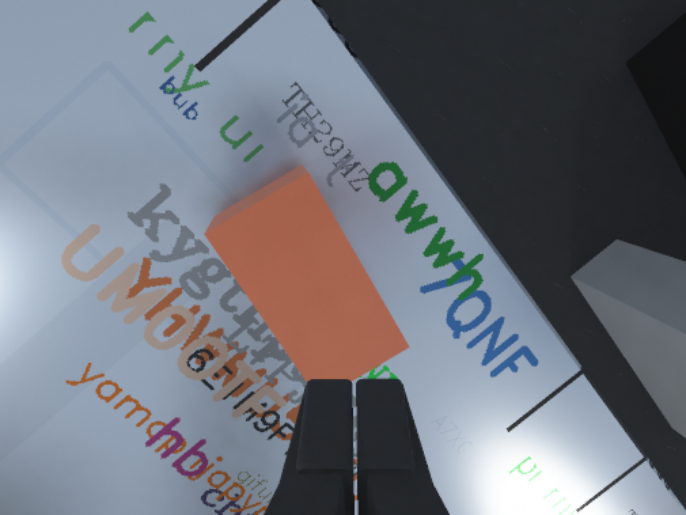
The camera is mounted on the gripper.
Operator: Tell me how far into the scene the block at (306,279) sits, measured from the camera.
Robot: 0.160 metres
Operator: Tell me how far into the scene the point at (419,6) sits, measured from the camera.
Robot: 0.975 metres
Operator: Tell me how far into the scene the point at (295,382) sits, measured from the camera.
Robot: 0.206 metres
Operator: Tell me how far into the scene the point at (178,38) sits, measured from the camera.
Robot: 0.161 metres
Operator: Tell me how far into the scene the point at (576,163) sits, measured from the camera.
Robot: 1.133 metres
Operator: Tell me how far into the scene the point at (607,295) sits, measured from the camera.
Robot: 1.082 metres
